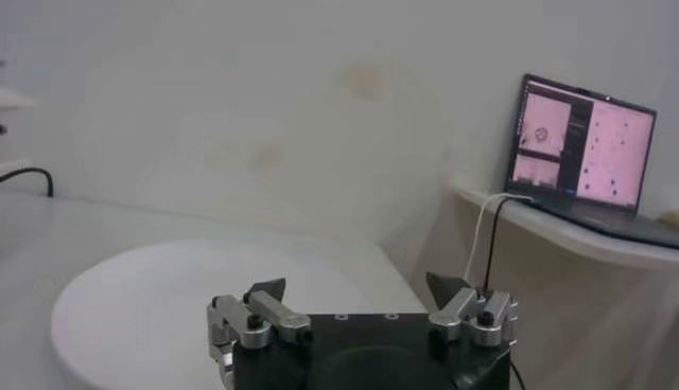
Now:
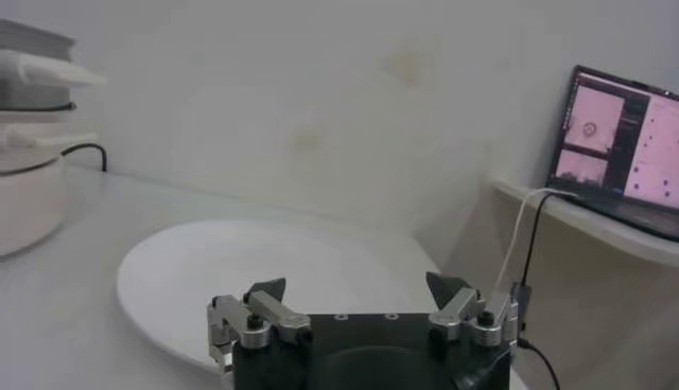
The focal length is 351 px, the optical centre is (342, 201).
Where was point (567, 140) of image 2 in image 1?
[521, 145]
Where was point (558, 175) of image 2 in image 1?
[515, 179]
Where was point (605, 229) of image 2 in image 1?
[556, 231]
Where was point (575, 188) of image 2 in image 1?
[531, 190]
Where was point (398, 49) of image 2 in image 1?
[354, 62]
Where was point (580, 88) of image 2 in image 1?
[530, 95]
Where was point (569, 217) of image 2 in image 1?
[524, 221]
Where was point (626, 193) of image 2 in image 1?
[578, 193]
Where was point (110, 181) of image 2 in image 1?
[57, 206]
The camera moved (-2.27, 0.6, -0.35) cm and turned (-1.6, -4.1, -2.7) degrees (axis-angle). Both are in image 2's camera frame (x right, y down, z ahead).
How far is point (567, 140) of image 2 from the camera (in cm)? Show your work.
In image 1: (521, 145)
Lens distortion: small
Without the rotation = (521, 145) rotated by (1.6, 4.1, 2.7) degrees = (558, 142)
Shift in x = 558 − 567 = -9 px, too small to triangulate
Estimated depth ≈ 71.3 cm
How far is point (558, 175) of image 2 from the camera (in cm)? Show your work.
In image 1: (515, 179)
Lens distortion: small
Without the rotation = (515, 179) rotated by (1.6, 4.1, 2.7) degrees = (549, 177)
Shift in x = 549 − 558 = -9 px, too small to triangulate
Estimated depth ≈ 71.2 cm
